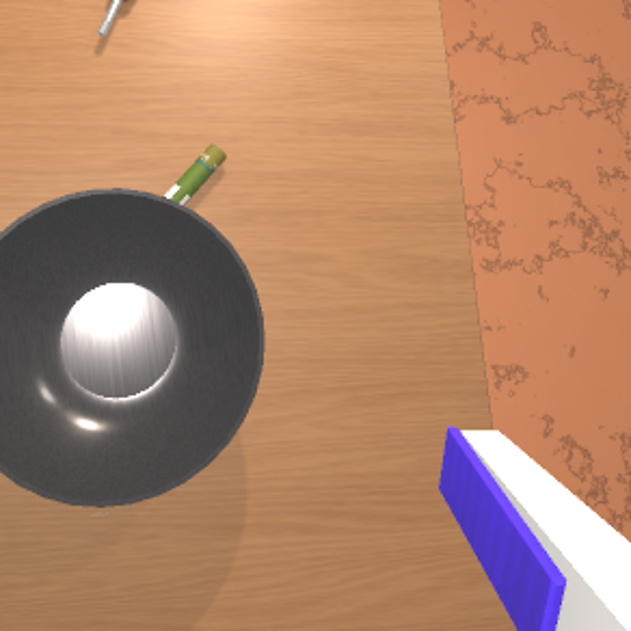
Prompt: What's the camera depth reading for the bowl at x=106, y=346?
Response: 31.9 cm

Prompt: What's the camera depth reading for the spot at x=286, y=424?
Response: 35.2 cm

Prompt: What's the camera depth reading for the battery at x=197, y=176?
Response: 32.9 cm

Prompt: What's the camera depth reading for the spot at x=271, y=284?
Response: 35.4 cm

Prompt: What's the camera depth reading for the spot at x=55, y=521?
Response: 31.1 cm

